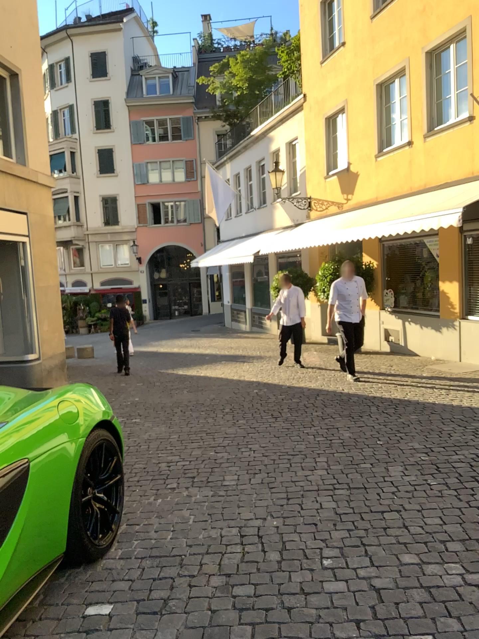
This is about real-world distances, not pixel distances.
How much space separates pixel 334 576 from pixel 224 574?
523mm

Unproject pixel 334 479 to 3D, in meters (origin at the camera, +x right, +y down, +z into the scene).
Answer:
(0.68, 1.19, 3.78)

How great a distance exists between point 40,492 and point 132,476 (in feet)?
6.18

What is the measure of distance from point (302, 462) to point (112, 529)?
1714 mm

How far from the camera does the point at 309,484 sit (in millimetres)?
3719

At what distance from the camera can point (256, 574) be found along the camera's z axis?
254 cm

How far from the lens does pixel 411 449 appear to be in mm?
4215

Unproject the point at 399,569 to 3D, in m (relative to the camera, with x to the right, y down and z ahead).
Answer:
(0.75, 1.19, 2.47)

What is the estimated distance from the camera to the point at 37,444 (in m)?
2.35

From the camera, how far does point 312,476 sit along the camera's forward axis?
3863mm

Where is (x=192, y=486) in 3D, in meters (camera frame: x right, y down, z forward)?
(-0.33, 1.26, 3.84)

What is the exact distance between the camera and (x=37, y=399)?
2.67 metres

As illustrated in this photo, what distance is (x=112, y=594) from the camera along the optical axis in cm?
247

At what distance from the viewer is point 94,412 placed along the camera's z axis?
271 centimetres

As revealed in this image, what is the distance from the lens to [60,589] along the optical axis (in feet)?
8.40
